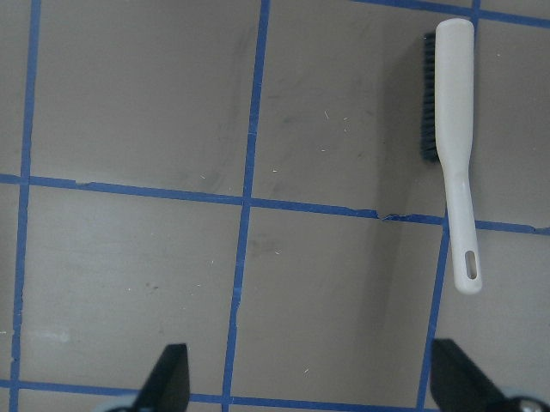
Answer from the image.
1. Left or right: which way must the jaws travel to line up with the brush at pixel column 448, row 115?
Right
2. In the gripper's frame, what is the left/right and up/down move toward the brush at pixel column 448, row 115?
6.3 inches right, then 4.9 inches up
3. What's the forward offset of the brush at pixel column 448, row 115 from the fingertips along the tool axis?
10.2 inches
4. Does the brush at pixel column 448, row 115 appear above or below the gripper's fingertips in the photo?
Above
